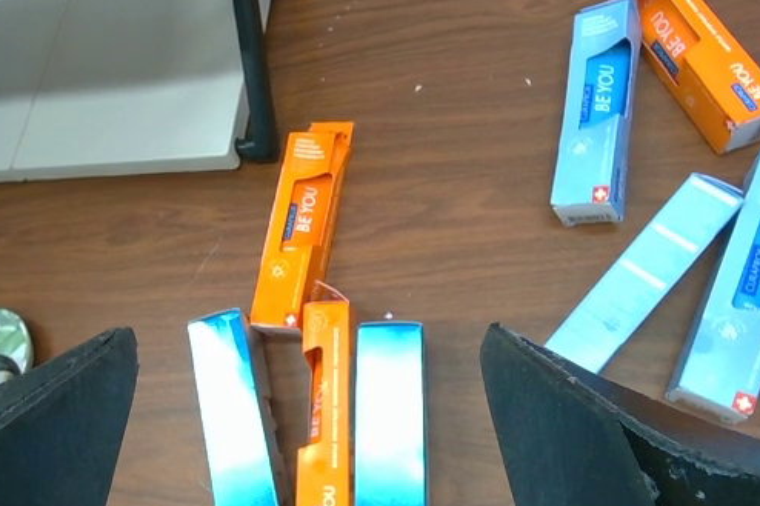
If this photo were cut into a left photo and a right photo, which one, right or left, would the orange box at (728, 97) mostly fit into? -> Right.
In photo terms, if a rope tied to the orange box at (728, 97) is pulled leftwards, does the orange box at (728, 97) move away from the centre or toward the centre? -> Toward the centre.
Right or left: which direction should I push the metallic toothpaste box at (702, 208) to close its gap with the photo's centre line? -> Left.
